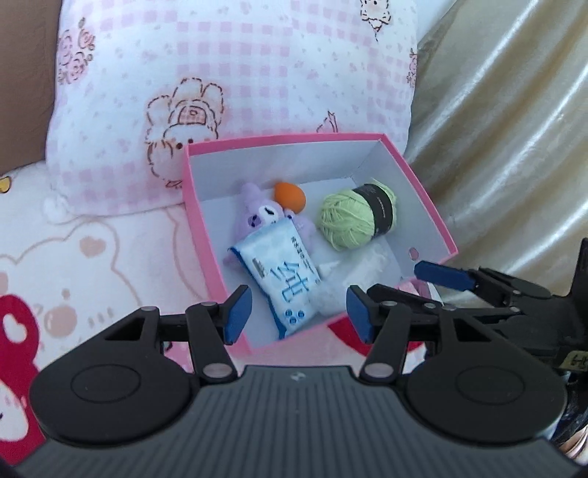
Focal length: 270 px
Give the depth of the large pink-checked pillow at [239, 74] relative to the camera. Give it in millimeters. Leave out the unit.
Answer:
293
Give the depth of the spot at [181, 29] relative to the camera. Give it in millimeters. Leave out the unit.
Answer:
229
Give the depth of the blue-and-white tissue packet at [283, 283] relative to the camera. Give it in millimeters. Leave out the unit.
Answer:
289
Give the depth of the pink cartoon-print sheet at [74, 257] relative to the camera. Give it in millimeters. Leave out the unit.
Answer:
240
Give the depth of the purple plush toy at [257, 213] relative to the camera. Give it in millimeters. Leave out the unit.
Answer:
319
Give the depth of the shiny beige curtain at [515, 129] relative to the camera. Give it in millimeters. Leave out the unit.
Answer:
433
